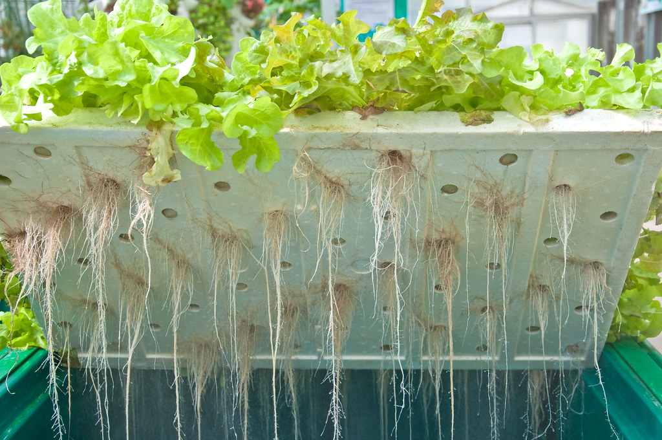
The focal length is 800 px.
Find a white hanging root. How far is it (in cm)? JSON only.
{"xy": [393, 227], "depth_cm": 101.1}
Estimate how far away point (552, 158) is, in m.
0.95
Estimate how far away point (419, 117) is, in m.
0.96
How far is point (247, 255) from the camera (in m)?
1.10
